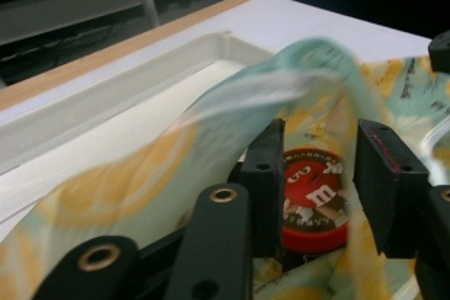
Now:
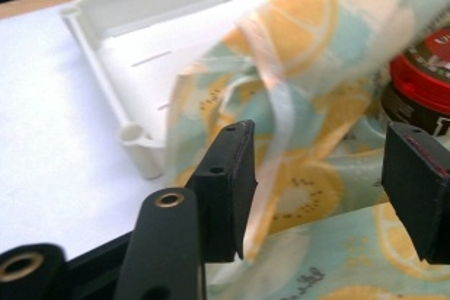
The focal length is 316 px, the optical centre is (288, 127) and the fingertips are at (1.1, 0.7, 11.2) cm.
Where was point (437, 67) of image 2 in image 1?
[289, 214]
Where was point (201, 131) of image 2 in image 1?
out of view
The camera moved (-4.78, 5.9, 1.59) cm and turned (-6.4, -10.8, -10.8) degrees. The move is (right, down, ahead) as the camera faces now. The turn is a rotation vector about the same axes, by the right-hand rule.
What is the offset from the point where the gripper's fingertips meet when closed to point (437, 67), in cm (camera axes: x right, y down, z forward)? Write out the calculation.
Same point in image 1: (289, 214)
Lens distortion: small
Corrected for the turn = (289, 214) rotated by (6.4, 10.8, 10.8) degrees = (335, 182)
Parallax in y = 182 - 67 = 115 px
Pixels from centre = 182 - 127 = 55 px
Depth = (focal length × move down - pixels from centre × move ahead) / parallax = (316 × 5.9 - 55 × 1.59) / 115 = (1864.4 - 87.45) / 115 = 1776.95 / 115 = 15.5 cm
Right of the camera = (x - centre x) × depth / focal length = (437 - 288) × 15.5 / 316 = 7.3 cm
Down from the camera = (y - centre y) × depth / focal length = (67 - 127) × 15.5 / 316 = -2.9 cm
Offset = (right, down, depth) - fingertips = (7.3, -2.9, 15.5) - (1.1, 0.7, 11.2) = (6.2, -3.6, 4.3) cm
If I closed now, would that point be between the fingertips? no
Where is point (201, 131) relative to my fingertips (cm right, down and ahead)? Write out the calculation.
Same point in image 1: out of view, so can't triangulate
Depth by eye ≈ 13.1 cm
Right of the camera = (x - centre x) × depth / focal length = (201 - 288) × 13.1 / 316 = -3.6 cm
Down from the camera = (y - centre y) × depth / focal length = (131 - 127) × 13.1 / 316 = 0.2 cm
Offset = (right, down, depth) - fingertips = (-3.6, 0.2, 13.1) - (1.1, 0.7, 11.2) = (-4.7, -0.5, 1.9) cm
If I closed now, would that point be between the fingertips? no
